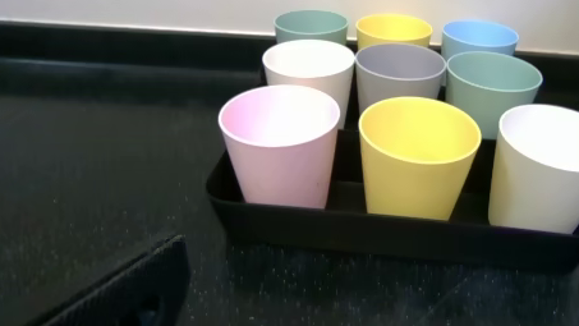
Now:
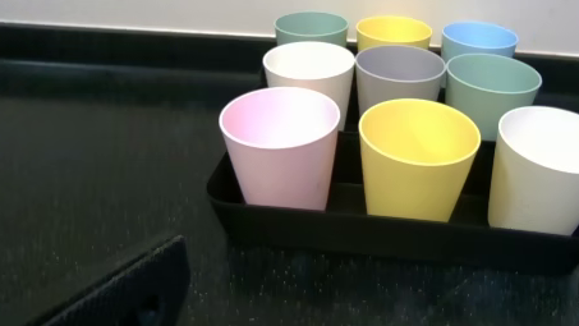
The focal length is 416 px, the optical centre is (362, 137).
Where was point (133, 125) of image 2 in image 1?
[132, 124]
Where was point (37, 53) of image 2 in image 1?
[36, 51]
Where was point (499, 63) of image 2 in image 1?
[499, 61]
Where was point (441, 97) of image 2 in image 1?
[441, 95]
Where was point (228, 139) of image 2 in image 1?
[227, 138]
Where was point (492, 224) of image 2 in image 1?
[493, 222]
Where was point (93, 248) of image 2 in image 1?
[92, 247]
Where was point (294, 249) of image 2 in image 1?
[294, 248]
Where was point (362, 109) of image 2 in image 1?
[362, 107]
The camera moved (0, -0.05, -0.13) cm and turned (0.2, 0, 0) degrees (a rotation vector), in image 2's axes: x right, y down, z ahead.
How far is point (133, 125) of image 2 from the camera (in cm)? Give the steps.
In image 1: (132, 124)
Lens distortion: small
Without the rotation = (132, 124) rotated by (-0.2, 0, 0) degrees = (132, 125)
Parallax in x = 132 - 133 = -1 px, too small to triangulate
Estimated depth ~ 41.6 cm
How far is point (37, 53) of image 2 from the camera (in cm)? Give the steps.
In image 1: (36, 51)
Lens distortion: small
Without the rotation = (36, 51) rotated by (-0.2, 0, 0) degrees = (36, 53)
Parallax in x = 36 - 37 = -1 px, too small to triangulate
Estimated depth ~ 51.1 cm
